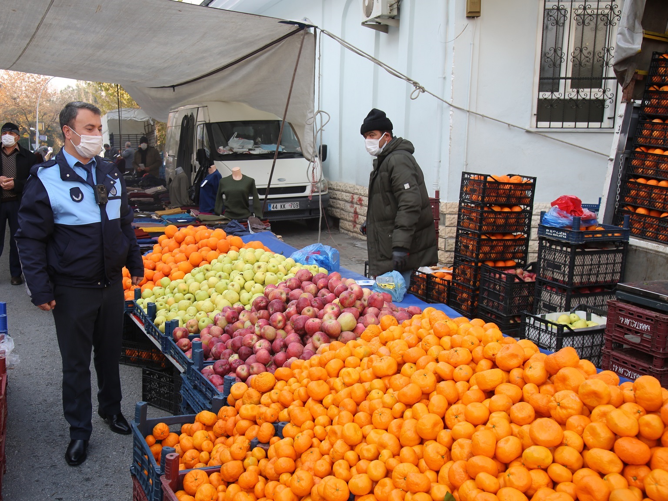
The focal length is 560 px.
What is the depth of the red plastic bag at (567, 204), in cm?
503.5
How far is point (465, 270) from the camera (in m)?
5.789
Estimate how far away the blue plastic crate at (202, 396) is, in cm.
367.2
